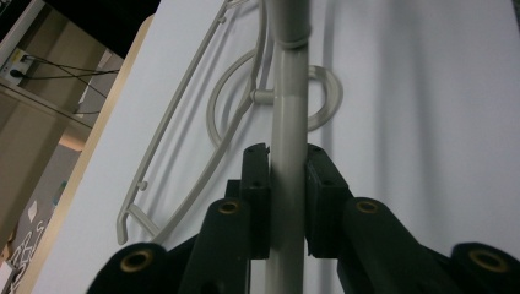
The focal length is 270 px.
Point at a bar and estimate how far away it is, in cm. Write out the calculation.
Pixel: (286, 152)
Edge pixels: (271, 146), (307, 147)
Apparent size = sqrt((307 - 271)**2 + (147 - 146)**2) = 36 px
Actual size ~ 1.3 cm
Distance = focal length * actual size / apparent size = 270 * 1.3 / 36 = 9.8 cm
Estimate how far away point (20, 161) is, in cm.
131.3
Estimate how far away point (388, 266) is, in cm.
5.1
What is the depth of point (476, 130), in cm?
16.6
